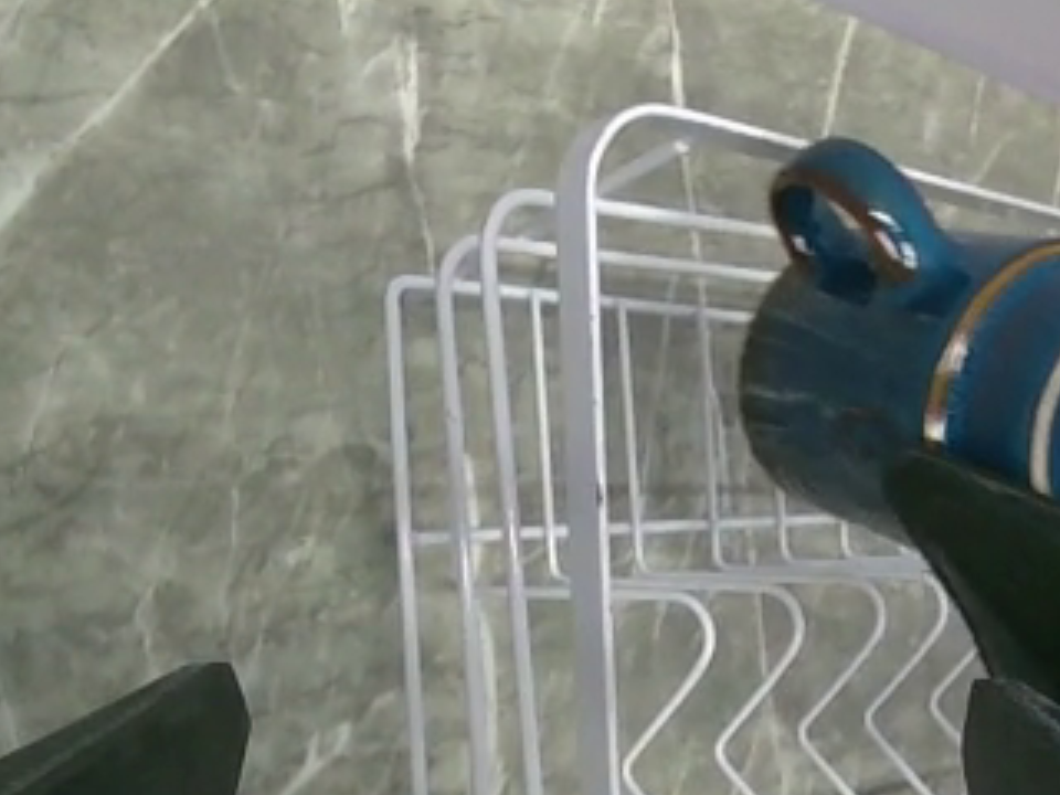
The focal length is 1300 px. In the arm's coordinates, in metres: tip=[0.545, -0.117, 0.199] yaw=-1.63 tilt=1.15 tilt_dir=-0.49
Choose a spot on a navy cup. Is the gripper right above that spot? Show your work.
Navy cup: pixel (975, 382)
Going straight down, the gripper lands at: (68, 686)
Error right in the picture ≈ 0.093 m
Error up in the picture ≈ 0.056 m
Picture right, in the arm's axes = (cos(yaw), sin(yaw)) = (cos(-1.63), sin(-1.63)) = (-0.059, -0.998)
Picture up, in the arm's axes = (-sin(yaw), cos(yaw)) = (0.998, -0.059)
Move = error right × picture right + error up × picture up = 0.093 × (-0.059, -0.998) + 0.056 × (0.998, -0.059) = (0.050, -0.096) m
Goal = tip + move = (0.545, -0.117) + (0.050, -0.096) = (0.595, -0.213) m
Length of the move = √(0.050² + (-0.096)²) = 0.108 m
Lined up (within 0.02 m)? 0.108 ≥ 0.02, so no
